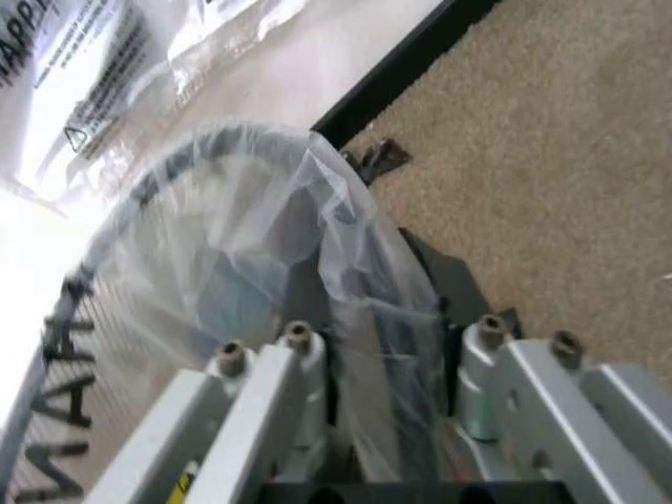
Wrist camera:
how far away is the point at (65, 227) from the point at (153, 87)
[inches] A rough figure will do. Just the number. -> 9
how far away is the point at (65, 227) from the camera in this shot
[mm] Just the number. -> 432
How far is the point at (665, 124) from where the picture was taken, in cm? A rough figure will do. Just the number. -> 29
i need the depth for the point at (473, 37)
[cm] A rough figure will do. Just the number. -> 42
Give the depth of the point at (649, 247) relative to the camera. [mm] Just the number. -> 271
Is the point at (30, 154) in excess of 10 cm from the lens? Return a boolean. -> true
